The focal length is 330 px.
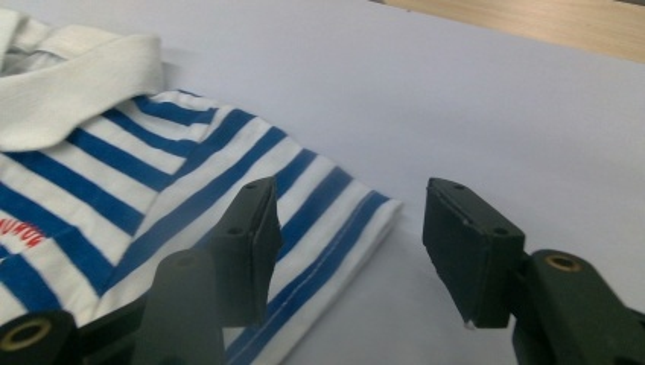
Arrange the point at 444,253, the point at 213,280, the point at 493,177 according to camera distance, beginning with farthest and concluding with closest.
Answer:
the point at 493,177 → the point at 444,253 → the point at 213,280

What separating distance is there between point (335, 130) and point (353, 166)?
0.02 metres

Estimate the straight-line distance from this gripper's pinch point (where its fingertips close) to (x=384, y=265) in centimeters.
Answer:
2.8

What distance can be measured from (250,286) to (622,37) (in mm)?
269

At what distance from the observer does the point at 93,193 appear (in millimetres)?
140

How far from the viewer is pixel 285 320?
4.33 inches

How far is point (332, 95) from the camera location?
16.4 cm

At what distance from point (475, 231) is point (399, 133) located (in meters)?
0.08

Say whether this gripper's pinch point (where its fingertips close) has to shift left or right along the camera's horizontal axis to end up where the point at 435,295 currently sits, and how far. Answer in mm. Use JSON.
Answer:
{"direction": "right", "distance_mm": 30}

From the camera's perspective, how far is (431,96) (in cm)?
16.0

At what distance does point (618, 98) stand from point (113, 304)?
0.23 metres

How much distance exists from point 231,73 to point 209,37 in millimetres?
38

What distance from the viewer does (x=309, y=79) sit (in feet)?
0.56

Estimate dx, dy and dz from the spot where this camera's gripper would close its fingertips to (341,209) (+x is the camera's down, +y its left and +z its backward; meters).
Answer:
(0.004, 0.001, -0.018)

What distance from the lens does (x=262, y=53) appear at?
18.4 centimetres

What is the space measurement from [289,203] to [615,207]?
0.12m

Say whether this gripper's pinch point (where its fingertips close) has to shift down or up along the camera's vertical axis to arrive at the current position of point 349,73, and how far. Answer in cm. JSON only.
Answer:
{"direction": "up", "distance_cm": 6.3}

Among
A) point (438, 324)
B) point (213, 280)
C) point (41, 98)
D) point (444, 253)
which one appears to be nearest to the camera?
point (213, 280)

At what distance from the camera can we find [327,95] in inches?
6.46

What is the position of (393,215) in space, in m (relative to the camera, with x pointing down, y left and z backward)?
(0.013, -0.027, -0.128)

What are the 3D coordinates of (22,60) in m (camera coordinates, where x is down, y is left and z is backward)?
(-0.070, 0.172, -0.189)

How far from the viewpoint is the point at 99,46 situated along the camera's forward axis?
16.5 cm

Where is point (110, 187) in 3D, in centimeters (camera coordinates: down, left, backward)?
(0.3, 9.1, -14.1)

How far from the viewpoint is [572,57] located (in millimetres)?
169

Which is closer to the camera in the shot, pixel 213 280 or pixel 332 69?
pixel 213 280

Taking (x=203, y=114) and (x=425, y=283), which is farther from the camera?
(x=203, y=114)

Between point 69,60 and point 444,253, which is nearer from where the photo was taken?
point 444,253
